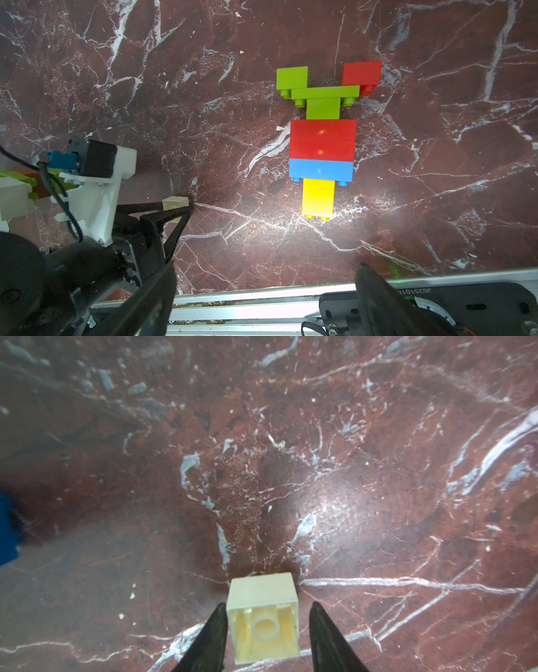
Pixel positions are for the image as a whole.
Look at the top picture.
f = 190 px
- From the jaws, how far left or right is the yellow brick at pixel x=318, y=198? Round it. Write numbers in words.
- six centimetres to the right
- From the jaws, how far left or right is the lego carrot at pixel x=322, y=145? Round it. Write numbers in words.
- six centimetres to the right
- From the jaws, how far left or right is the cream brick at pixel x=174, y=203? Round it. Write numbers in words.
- fourteen centimetres to the left
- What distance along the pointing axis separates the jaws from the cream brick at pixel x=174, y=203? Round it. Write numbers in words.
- sixteen centimetres
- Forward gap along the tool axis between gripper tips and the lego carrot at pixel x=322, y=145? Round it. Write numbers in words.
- twelve centimetres
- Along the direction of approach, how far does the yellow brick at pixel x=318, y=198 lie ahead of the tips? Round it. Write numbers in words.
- ten centimetres
